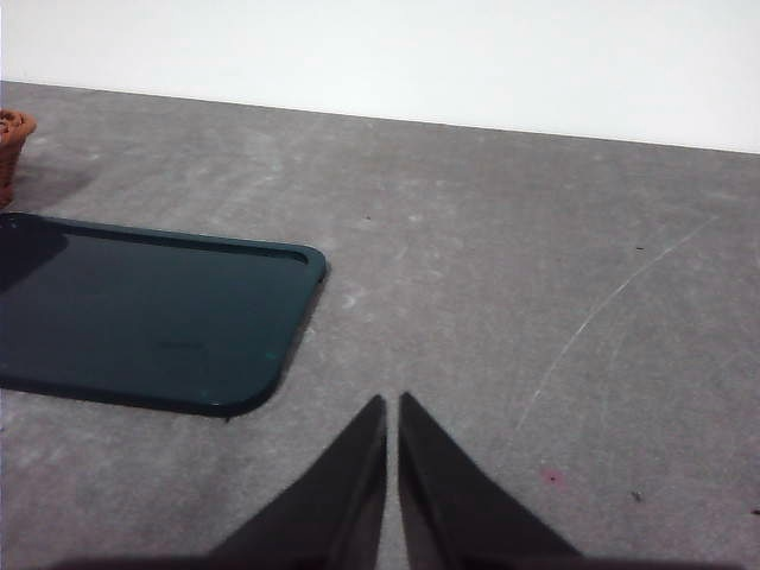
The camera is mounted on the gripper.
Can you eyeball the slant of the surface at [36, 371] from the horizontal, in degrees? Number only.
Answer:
8
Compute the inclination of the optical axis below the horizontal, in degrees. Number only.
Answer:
34
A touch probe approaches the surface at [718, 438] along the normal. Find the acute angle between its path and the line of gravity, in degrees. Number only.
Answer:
0
